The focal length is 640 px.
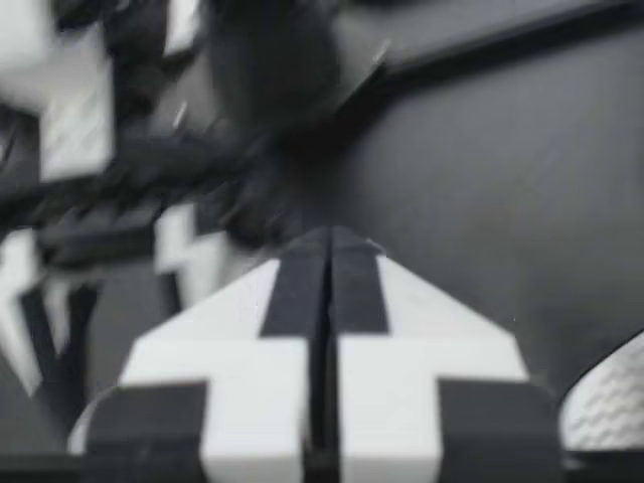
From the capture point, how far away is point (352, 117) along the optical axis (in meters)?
0.580

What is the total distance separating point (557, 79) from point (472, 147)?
0.108 meters

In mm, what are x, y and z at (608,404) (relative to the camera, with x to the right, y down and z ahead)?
(136, 72, 301)

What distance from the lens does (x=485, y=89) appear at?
55.9cm

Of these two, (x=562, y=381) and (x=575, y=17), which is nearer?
(x=562, y=381)

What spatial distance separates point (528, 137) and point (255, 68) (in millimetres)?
237

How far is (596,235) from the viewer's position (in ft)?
1.354

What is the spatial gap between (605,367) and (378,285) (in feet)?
0.876

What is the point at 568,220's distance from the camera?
0.428m

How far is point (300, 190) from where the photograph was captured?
52.5 centimetres

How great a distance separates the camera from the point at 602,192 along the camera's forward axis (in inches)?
17.26

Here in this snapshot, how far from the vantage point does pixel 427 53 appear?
59.2 cm

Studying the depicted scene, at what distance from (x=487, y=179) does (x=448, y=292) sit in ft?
0.366

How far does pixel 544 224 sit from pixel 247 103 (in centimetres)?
28.9

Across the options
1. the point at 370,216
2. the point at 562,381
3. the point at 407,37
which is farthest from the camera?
the point at 407,37

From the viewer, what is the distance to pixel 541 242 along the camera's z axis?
42.1cm

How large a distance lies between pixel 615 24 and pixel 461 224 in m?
0.286

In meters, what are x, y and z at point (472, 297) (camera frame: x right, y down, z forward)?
(0.096, 0.029, 0.403)

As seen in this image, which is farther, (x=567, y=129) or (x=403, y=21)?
(x=403, y=21)

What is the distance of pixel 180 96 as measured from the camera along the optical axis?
64.2 cm

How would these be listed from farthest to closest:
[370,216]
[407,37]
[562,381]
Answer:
[407,37] → [370,216] → [562,381]

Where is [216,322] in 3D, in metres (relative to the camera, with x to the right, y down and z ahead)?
(-0.012, 0.009, 0.078)
